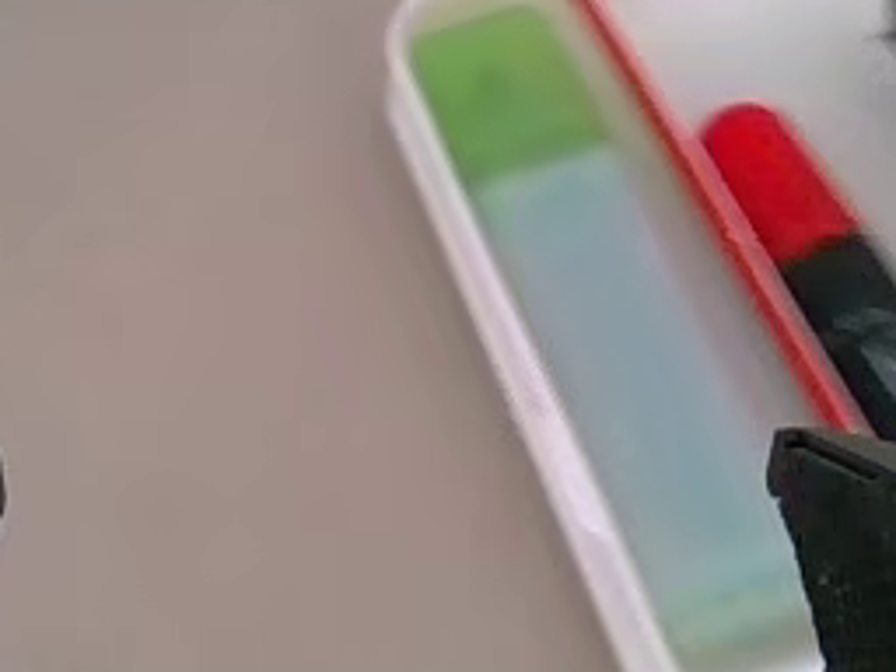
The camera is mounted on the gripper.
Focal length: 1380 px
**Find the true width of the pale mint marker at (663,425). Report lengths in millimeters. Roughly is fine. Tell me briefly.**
Looks like 23 millimeters.

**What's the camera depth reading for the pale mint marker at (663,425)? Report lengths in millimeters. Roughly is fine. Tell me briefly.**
Roughly 198 millimeters from the viewpoint.

